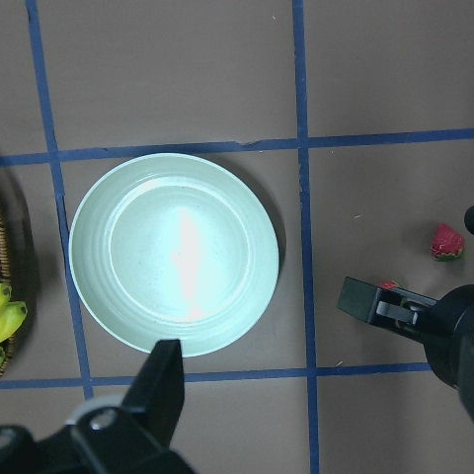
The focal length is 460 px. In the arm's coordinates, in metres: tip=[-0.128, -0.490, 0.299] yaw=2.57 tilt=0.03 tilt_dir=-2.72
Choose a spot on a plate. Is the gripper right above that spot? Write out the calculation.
Plate: pixel (175, 256)
Where the gripper would land: (301, 219)
Gap right in the picture ≈ -0.126 m
Gap up in the picture ≈ -0.033 m
Picture right, in the arm's axes = (cos(yaw), sin(yaw)) = (cos(2.57), sin(2.57)) = (-0.841, 0.541)
Picture up, in the arm's axes = (-sin(yaw), cos(yaw)) = (-0.541, -0.841)
Move = gap right × picture right + gap up × picture up = -0.126 × (-0.841, 0.541) + (-0.033) × (-0.541, -0.841) = (0.124, -0.040) m
New position = tip + move = (-0.128, -0.490) + (0.124, -0.040) = (-0.004, -0.530) m
Distance to move = √(0.124² + (-0.040)²) = 0.130 m
Lined up (within 0.02 m)? 0.130 ≥ 0.02, so no
